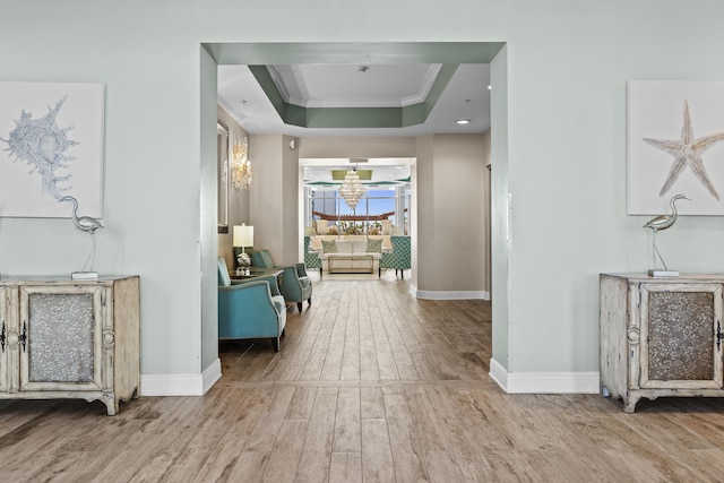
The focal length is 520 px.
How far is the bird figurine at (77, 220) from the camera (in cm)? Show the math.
Endpoints: (59, 198), (95, 232)
True size ≈ 29.5 cm
Apparent size = √((95 − 59)² + (232 − 198)²) = 50 px
Distance from the camera = focal length × true size / apparent size = 520 × 29.5 / 50 = 306.8 cm
